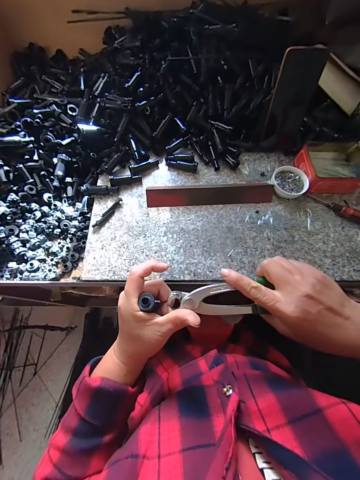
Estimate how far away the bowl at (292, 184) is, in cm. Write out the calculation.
Endpoints: (271, 183), (309, 183)
True size ≈ 8.0 cm
Apparent size = 309 − 271 = 38 px
Focal length ≈ 200 px
Distance from the camera = focal length × true size / apparent size = 200 × 8.0 / 38 = 42.1 cm
